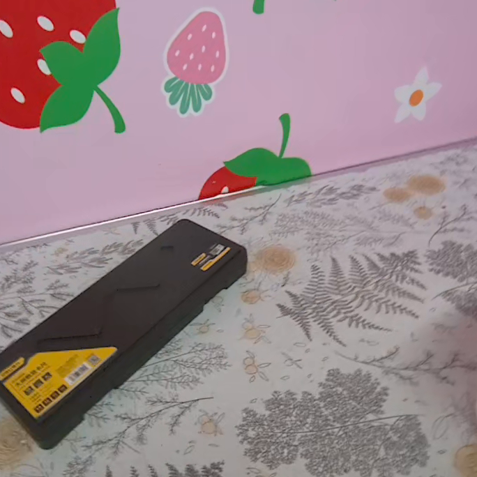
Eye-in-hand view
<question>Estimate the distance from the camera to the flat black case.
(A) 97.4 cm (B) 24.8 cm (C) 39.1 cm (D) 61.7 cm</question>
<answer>(C) 39.1 cm</answer>
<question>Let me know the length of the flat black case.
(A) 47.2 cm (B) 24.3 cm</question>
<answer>(B) 24.3 cm</answer>
